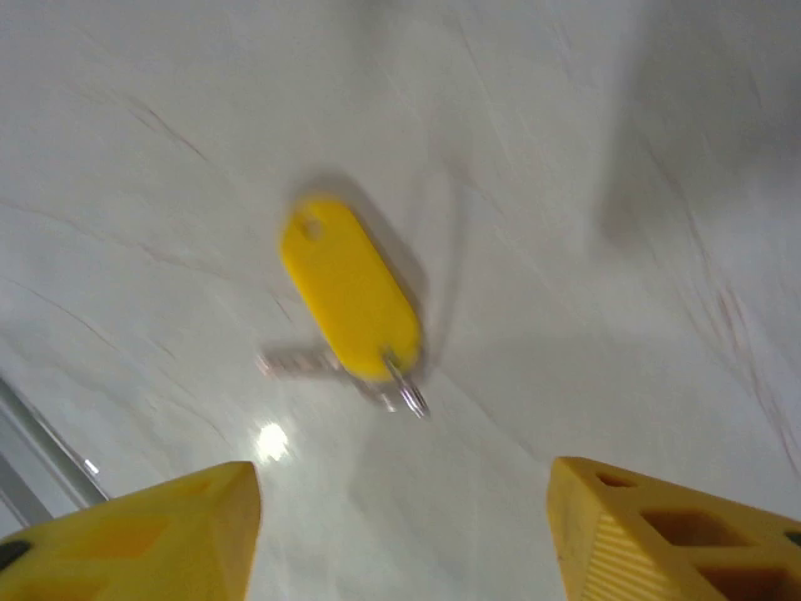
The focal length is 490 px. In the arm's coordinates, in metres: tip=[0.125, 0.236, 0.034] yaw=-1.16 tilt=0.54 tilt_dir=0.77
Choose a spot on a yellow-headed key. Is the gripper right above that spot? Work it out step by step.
Yellow-headed key: at (351, 294)
Spot straight below the gripper: (424, 452)
Gap right in the image: about -0.016 m
Gap up in the image: about 0.038 m
Image right, in the arm's axes = (cos(yaw), sin(yaw)) = (cos(-1.16), sin(-1.16)) = (0.399, -0.917)
Image up, in the arm's axes = (-sin(yaw), cos(yaw)) = (0.917, 0.399)
Move = gap right * image right + gap up * image up = -0.016 * (0.399, -0.917) + 0.038 * (0.917, 0.399) = (0.028, 0.030) m
Goal = tip + move = (0.125, 0.236) + (0.028, 0.030) = (0.153, 0.266) m
Distance to move = sqrt(0.028^2 + 0.030^2) = 0.041 m
Lined up (within 0.02 m)? 0.041 >= 0.02, so no
